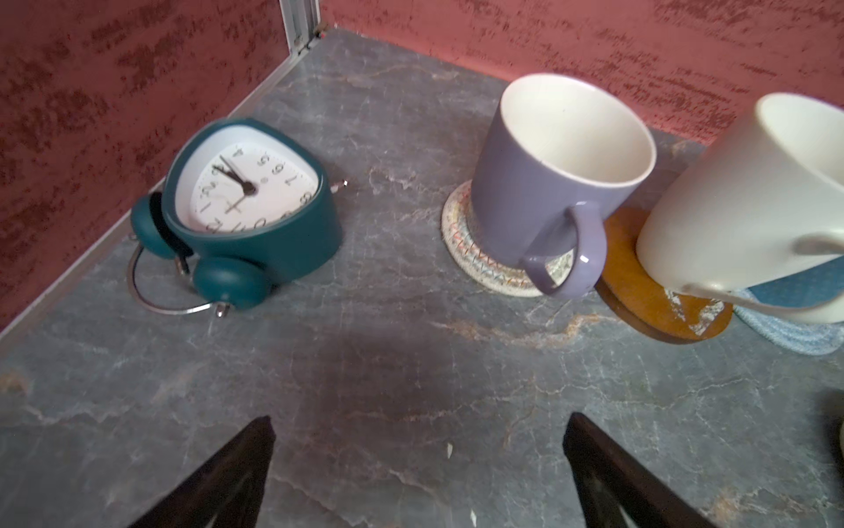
**So how far away from us is the teal clock in this picture?**
around 16.5 cm

**How far does the brown disc sit from the gripper fingertips?**
around 21.1 cm

**does the pale spiral coaster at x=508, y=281 fall within 22 cm of gripper tips**
yes

**alignment move for the teal clock?**
left by 9.9 cm, up by 3.9 cm

